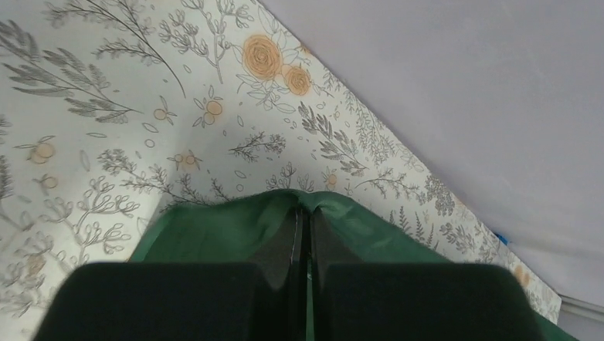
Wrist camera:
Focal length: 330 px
In the real scene, pixel x=513, y=29 and pixel x=167, y=203 are separated by 26.6 centimeters, point to point.
The estimated depth of pixel x=252, y=194 from the camera is 29.2 centimeters.
Measured in 3D, the distance from pixel x=191, y=40 to pixel x=300, y=227 is 20.9 centimeters.
